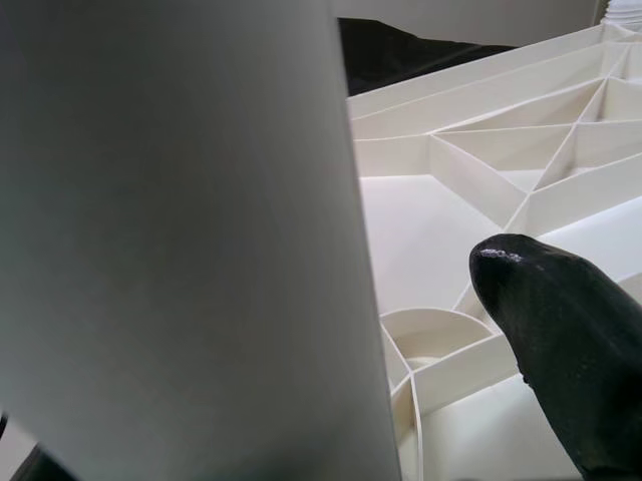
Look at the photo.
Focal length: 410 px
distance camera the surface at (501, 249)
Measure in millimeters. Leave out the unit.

87

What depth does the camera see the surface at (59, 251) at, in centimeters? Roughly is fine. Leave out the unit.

3

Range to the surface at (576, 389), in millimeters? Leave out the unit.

63

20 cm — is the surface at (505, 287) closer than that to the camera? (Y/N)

Y

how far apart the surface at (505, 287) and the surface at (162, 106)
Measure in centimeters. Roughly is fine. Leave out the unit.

7

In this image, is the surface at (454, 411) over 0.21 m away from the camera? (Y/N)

N

